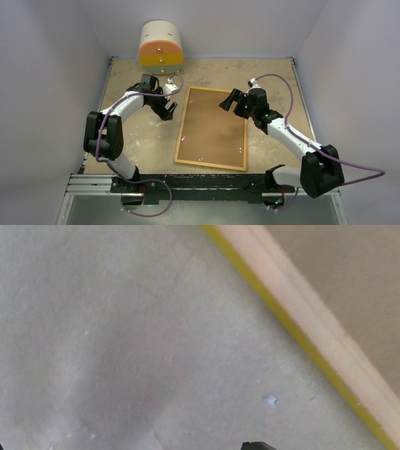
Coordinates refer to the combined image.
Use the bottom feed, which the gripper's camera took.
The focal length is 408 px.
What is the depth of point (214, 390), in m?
0.200
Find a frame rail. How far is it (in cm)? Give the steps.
Location: (305, 314)
Edge pixels: (309, 356), (342, 328)
Span in the image = √((342 - 309)² + (356 - 328)²) = 43 px
True span ≈ 2.1 cm
Distance from the camera = focal length × true span / span in the image = 408 × 2.1 / 43 = 19.9 cm
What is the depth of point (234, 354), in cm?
19.6
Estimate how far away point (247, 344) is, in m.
0.195
